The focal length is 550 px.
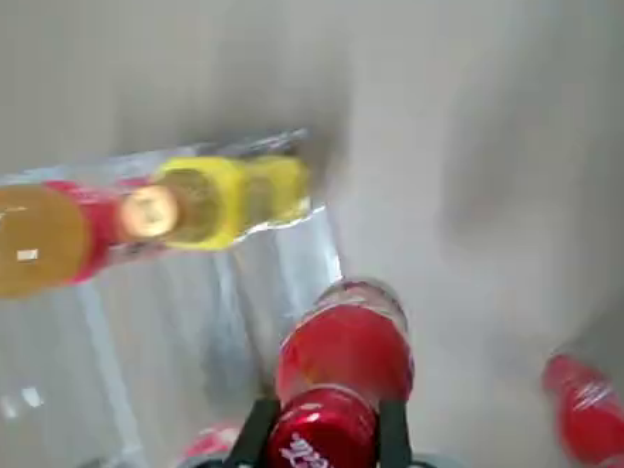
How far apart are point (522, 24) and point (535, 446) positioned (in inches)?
14.91

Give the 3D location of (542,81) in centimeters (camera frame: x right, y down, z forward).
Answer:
(19.4, -12.9, 44.8)

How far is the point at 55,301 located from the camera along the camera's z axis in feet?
2.053

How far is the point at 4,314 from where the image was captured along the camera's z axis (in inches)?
25.54

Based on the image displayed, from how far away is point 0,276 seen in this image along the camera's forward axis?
0.300 m

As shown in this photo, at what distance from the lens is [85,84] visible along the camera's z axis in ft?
1.886

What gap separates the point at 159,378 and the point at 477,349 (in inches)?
13.07

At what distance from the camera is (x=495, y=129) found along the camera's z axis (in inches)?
18.31

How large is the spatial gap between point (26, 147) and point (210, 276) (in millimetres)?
244

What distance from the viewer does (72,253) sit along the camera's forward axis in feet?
1.080

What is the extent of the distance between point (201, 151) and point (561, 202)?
0.334 meters

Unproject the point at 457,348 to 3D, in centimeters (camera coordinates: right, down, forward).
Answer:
(13.7, 10.7, 50.1)

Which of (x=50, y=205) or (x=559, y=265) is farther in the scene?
(x=559, y=265)

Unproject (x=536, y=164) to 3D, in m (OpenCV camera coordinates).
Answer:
(0.194, -0.060, 0.459)

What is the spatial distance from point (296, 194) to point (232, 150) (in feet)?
0.311

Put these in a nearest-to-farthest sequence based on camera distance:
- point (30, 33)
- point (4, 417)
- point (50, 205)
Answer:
point (50, 205) → point (30, 33) → point (4, 417)

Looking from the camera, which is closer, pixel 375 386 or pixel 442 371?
pixel 375 386

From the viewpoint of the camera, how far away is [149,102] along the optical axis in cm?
55.7

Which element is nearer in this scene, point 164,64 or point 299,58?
point 299,58

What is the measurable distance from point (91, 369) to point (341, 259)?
1.044ft

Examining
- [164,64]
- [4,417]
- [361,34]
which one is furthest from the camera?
[4,417]

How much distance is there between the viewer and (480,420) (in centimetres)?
50.4

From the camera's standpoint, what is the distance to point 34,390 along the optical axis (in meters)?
0.653
